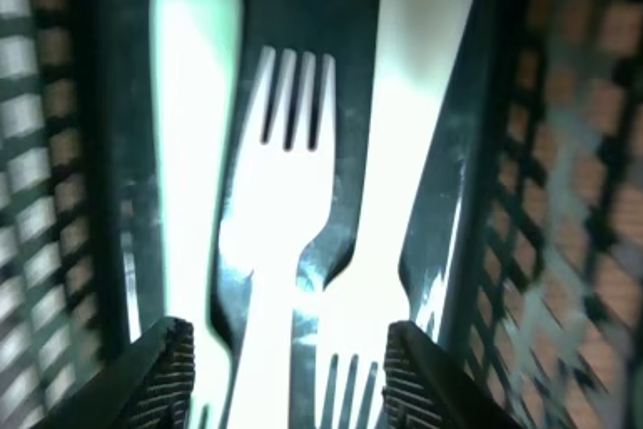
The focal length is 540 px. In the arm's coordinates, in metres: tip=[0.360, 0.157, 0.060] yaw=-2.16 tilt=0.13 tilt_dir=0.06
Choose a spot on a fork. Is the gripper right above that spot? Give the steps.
Fork: at (284, 176)
Where the gripper would land: (303, 216)
Error right in the picture ≈ -0.005 m
Error up in the picture ≈ 0.012 m
Picture right, in the arm's axes = (cos(yaw), sin(yaw)) = (cos(-2.16), sin(-2.16)) = (-0.556, -0.831)
Picture up, in the arm's axes = (-sin(yaw), cos(yaw)) = (0.831, -0.556)
Move = error right · picture right + error up · picture up = -0.005 · (-0.556, -0.831) + 0.012 · (0.831, -0.556) = (0.013, -0.003) m
New position = tip + move = (0.360, 0.157) + (0.013, -0.003) = (0.373, 0.154) m
Length of the move = √(0.013² + (-0.003)²) = 0.013 m
Lined up (within 0.02 m)? 0.013 < 0.02, so yes
